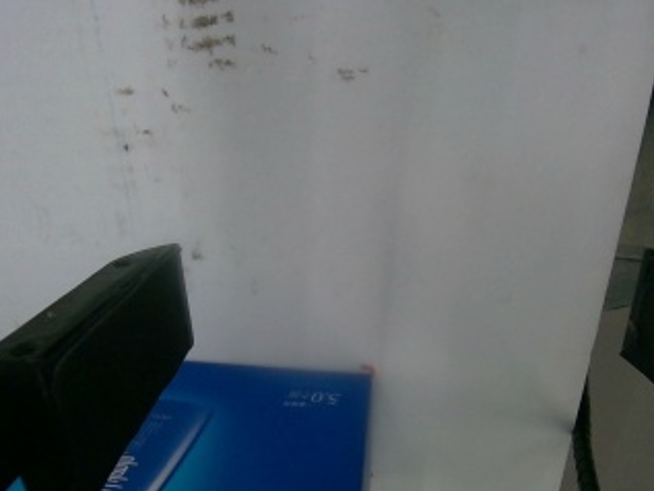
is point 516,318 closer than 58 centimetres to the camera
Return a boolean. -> true
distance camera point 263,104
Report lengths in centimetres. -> 25.5 centimetres
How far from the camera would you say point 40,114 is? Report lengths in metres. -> 0.275 metres
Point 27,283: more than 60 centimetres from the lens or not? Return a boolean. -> false
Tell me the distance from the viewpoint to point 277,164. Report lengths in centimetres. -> 26.5 centimetres
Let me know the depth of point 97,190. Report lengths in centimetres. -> 28.7 centimetres
